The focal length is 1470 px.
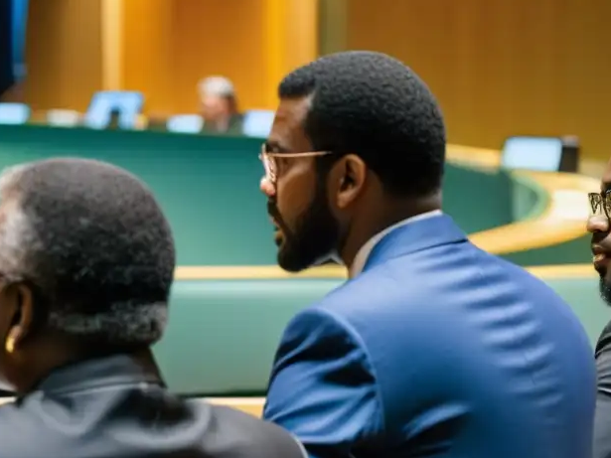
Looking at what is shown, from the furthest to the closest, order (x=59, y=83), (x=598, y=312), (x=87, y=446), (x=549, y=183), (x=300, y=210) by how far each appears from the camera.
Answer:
(x=59, y=83), (x=549, y=183), (x=598, y=312), (x=300, y=210), (x=87, y=446)

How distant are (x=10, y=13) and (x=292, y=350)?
14.3 m

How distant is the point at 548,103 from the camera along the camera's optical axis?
12427mm

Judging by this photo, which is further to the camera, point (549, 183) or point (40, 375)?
point (549, 183)

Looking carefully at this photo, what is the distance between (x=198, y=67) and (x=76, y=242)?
14.7 m

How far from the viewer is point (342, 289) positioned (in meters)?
1.71

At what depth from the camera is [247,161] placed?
878 centimetres

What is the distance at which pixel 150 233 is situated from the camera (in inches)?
54.3

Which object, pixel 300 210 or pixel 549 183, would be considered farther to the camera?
pixel 549 183

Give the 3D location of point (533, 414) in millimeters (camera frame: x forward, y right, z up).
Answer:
(1697, 261, -214)

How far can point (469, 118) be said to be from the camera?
489 inches

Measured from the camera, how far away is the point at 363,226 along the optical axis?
1.82 metres

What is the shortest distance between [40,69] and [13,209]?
15.6 m

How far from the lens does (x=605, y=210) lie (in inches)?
95.9

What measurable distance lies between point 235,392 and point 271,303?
231 mm

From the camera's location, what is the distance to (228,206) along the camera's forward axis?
344 inches

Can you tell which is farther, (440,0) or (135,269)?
(440,0)

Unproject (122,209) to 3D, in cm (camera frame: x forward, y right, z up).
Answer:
(136, -17, 2)

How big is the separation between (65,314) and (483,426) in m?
0.54

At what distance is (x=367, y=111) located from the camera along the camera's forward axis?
1791 mm

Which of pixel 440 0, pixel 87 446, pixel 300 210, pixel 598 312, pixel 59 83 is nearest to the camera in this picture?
pixel 87 446

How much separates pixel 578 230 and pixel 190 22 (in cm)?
1188

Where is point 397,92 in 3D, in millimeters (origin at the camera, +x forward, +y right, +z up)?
(1794, 112, 166)
